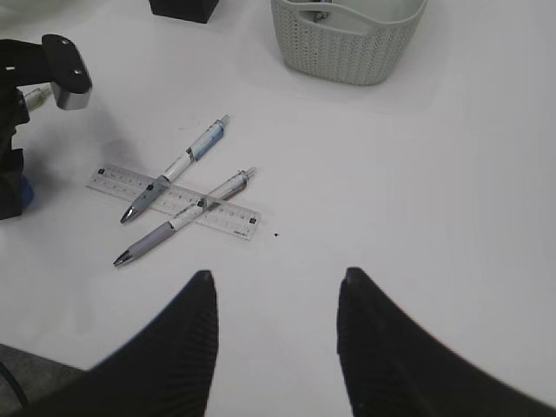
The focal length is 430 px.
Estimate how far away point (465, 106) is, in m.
0.456
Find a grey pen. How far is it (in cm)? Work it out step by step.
Pixel: (236, 184)
Edges: (114, 265), (256, 171)
Size in pixels = sqrt((256 - 114)**2 + (265 - 171)**2) = 170 px
Actual size ~ 15.0 cm
Distance from the camera = focal length * actual size / size in pixels = 430 * 15.0 / 170 = 37.9 cm
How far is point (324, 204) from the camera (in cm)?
39.3
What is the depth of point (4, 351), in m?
0.330
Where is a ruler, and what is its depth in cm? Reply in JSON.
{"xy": [120, 182], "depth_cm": 39.1}
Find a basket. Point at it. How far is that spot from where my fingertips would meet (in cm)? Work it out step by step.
Where the fingertips would meet: at (275, 281), depth ~ 12.1 cm
Basket: at (344, 41), depth ~ 41.3 cm
Ahead = object depth - fingertip depth = 41.3 - 12.1 = 29.2 cm
Right of the fingertips ~ 6.3 cm
Down from the fingertips ~ -17.1 cm
Total distance = sqrt(ahead**2 + right**2 + down**2) = sqrt(29.2**2 + 6.3**2 + (-17.1)**2) = 34.4 cm
